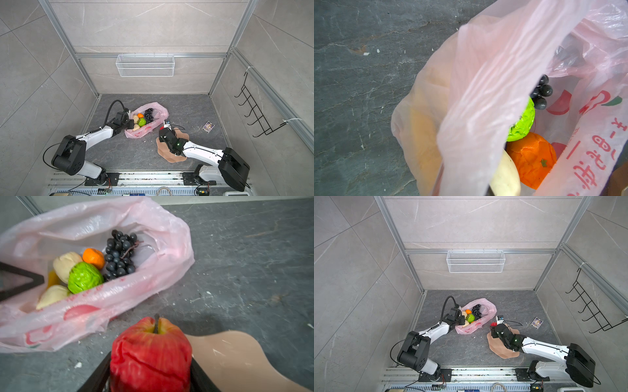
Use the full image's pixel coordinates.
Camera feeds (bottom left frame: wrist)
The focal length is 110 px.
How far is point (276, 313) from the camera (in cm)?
19.9
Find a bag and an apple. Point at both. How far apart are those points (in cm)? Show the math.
Bag: pixel (152, 229), depth ≈ 20.6 cm
Apple: pixel (151, 348), depth ≈ 6.6 cm
Gap in the image plane ≈ 14.4 cm
Depth gap = 20.6 − 6.6 = 14.0 cm
Distance = √(gap in the image plane² + depth gap²) = √(14.4² + 14.0²) = 20.1 cm
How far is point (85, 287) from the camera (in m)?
0.222
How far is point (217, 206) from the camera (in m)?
0.365
